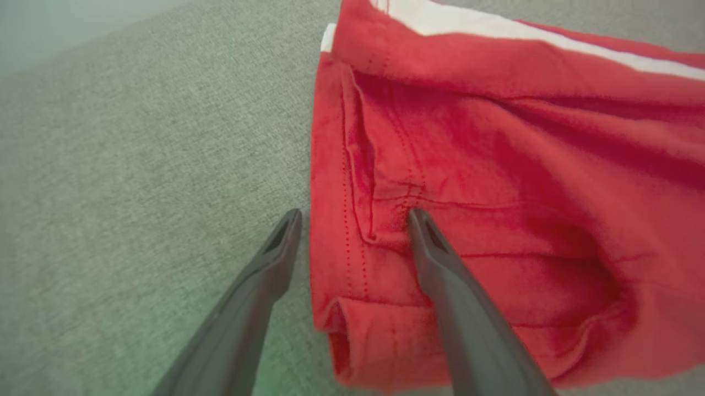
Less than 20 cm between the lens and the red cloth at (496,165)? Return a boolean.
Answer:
true
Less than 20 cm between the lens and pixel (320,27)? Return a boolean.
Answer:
true
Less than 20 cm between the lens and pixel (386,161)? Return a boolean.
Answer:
true
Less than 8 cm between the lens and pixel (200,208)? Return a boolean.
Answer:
false
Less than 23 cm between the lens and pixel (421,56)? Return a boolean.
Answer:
true
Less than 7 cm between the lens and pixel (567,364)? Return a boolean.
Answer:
false
